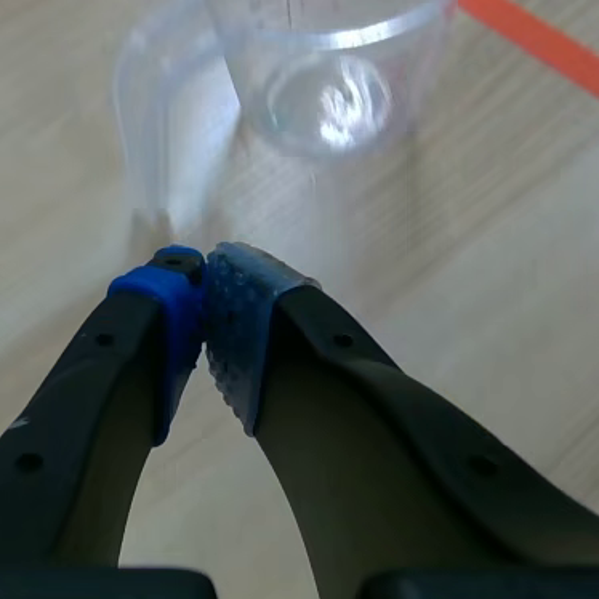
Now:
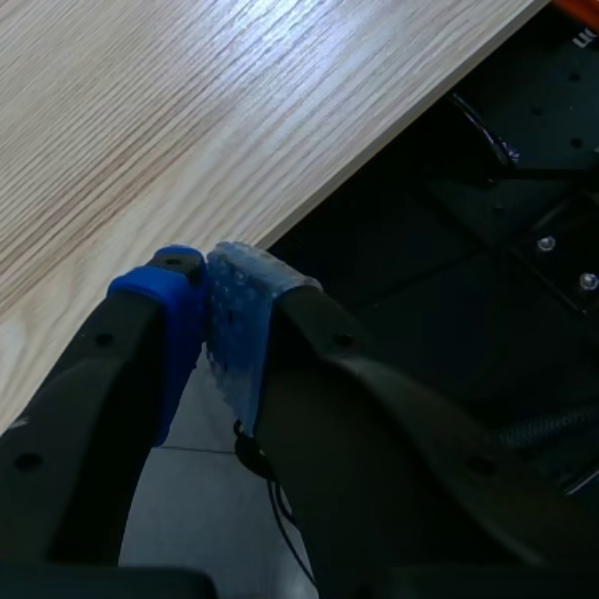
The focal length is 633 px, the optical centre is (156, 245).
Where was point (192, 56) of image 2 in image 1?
hidden
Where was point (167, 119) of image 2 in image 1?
out of view
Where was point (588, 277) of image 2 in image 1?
out of view
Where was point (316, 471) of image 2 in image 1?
on the gripper
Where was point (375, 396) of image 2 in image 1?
on the gripper
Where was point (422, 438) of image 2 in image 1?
on the gripper
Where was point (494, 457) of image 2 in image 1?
on the gripper
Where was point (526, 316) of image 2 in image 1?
out of view
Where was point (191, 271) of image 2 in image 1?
on the gripper
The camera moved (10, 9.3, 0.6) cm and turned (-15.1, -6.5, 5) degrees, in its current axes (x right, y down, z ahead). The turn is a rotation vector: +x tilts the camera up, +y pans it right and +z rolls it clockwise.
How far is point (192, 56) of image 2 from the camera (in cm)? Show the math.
Same point in image 1: hidden, so can't triangulate
Depth by eye: about 20.9 cm
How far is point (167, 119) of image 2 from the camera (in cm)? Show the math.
Same point in image 1: out of view, so can't triangulate
Depth by eye: about 20.7 cm
